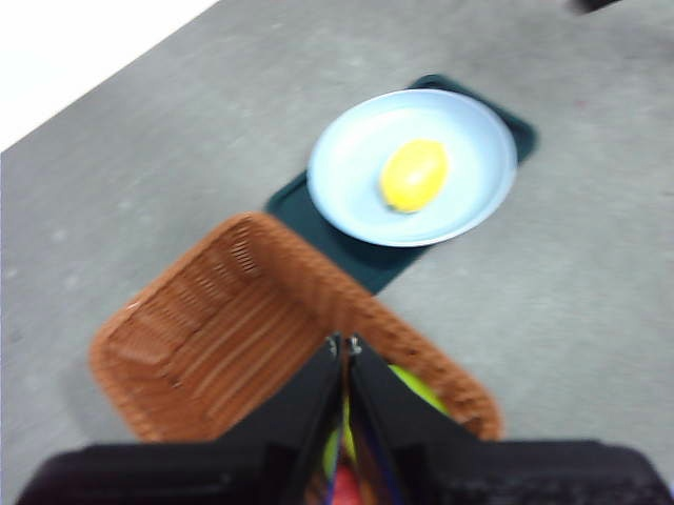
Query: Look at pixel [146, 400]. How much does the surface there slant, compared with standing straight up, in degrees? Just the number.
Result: 21
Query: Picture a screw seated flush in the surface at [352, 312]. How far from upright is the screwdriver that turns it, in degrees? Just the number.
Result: 68
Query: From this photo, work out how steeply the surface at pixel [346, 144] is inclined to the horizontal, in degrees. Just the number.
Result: 34
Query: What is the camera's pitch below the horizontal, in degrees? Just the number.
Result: 58
